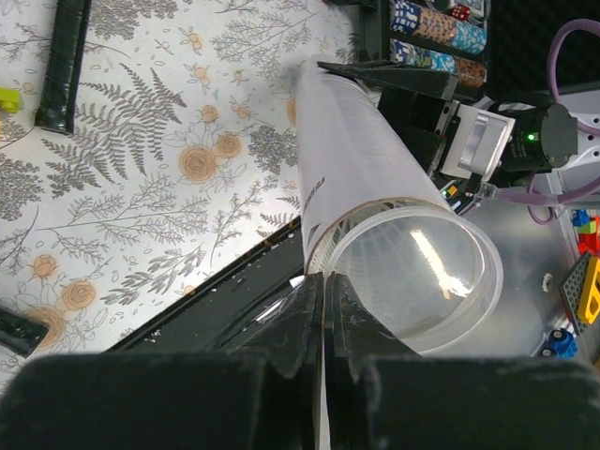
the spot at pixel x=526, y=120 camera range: 33.5 cm
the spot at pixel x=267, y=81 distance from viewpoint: 48.7 cm
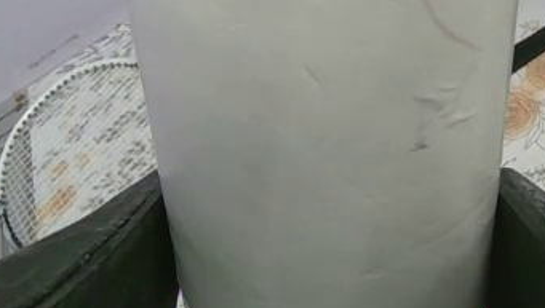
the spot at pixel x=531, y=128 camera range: 43.0 cm
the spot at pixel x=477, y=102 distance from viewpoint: 9.5 cm
